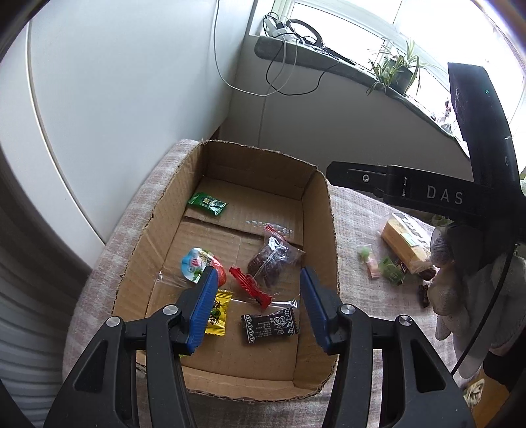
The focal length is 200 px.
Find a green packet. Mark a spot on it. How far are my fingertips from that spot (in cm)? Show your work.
Where the fingertips would meet: pixel (258, 271), depth ≈ 13.1 cm
Green packet: pixel (207, 203), depth ≈ 24.2 cm
Forward = object depth − fingertip depth = 24.2 − 13.1 = 11.1 cm
Right of the fingertips ≈ -6.3 cm
Down from the fingertips ≈ -5.3 cm
Total distance = √(forward² + right² + down²) = √(11.1² + (-6.3)² + (-5.3)²) = 13.8 cm
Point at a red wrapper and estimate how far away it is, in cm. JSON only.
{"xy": [250, 286], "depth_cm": 19.0}
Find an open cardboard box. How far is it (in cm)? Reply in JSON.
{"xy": [321, 211], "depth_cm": 23.1}
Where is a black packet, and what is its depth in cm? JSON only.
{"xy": [271, 326], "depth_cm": 16.8}
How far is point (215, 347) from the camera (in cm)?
15.6
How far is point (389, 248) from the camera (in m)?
0.290
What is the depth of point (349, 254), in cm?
26.3
